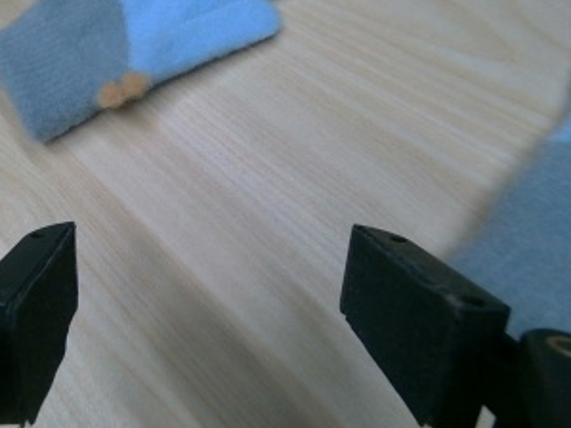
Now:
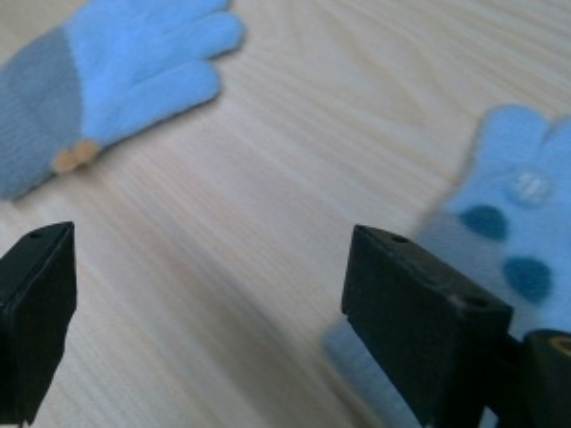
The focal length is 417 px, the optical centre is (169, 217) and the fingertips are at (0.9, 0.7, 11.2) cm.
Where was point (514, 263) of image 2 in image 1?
out of view
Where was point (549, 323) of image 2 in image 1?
out of view
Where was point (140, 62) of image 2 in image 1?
out of view
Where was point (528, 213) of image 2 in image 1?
out of view
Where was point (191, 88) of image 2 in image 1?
[250, 25]
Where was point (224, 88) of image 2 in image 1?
[284, 27]
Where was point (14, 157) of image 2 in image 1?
[53, 90]
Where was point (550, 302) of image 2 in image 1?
out of view
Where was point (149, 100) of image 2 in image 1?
[203, 35]
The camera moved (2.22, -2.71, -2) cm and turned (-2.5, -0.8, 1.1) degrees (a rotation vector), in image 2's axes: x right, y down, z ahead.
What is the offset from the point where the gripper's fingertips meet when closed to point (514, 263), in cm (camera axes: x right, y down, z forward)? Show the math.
Match in image 1: out of view, so can't triangulate
Depth ≈ 12.7 cm
Right of the camera = (x - centre x) · depth / focal length = (514 - 169) · 12.7 / 417 = 10.5 cm
Down from the camera = (y - centre y) · depth / focal length = (263 - 217) · 12.7 / 417 = 1.4 cm
Offset = (right, down, depth) - fingertips = (10.5, 1.4, 12.7) - (0.9, 0.7, 11.2) = (9.6, 0.7, 1.5) cm
Would closing now pinch that exact spot? no
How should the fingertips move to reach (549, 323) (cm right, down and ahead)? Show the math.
Match in image 1: out of view, so can't triangulate
Depth ≈ 12.1 cm
Right of the camera = (x - centre x) · depth / focal length = (549 - 169) · 12.1 / 417 = 11.0 cm
Down from the camera = (y - centre y) · depth / focal length = (323 - 217) · 12.1 / 417 = 3.1 cm
Offset = (right, down, depth) - fingertips = (11.0, 3.1, 12.1) - (0.9, 0.7, 11.2) = (10.1, 2.4, 0.9) cm
Would closing now pinch that exact spot? no
